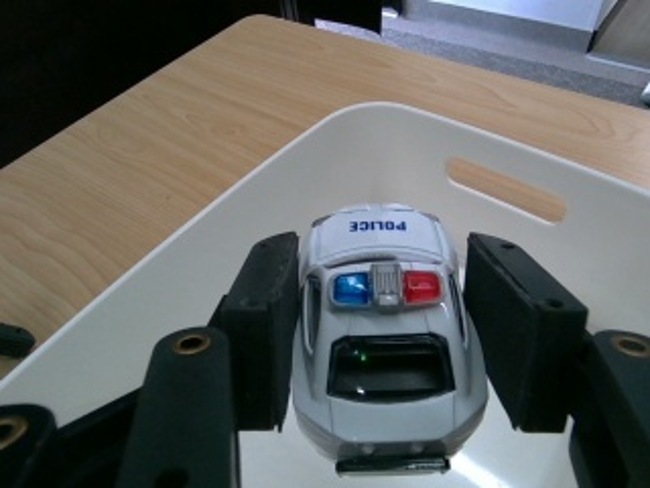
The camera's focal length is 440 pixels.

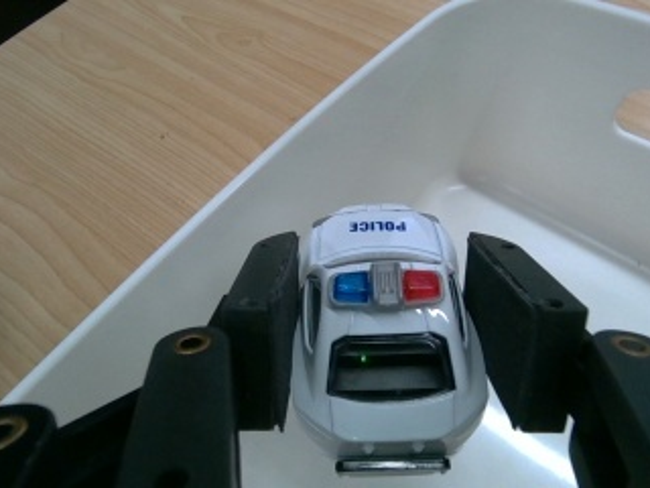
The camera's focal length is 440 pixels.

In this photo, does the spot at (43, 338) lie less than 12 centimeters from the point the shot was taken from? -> Nope.
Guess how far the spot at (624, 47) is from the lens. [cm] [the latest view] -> Somewhere near 13.8 centimeters.
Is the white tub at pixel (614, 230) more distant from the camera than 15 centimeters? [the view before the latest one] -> Yep.
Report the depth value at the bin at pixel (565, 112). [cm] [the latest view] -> 16.5 centimeters from the camera.
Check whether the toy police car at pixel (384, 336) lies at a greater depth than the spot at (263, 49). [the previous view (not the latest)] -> Nope.
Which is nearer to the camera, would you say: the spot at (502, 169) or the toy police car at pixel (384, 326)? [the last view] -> The nearer one is the toy police car at pixel (384, 326).
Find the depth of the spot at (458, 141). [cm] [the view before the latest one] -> The spot at (458, 141) sits about 24.0 centimeters away.
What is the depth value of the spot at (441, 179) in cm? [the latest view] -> That's 21.3 centimeters.
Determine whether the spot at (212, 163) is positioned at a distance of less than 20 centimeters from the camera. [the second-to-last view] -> Nope.
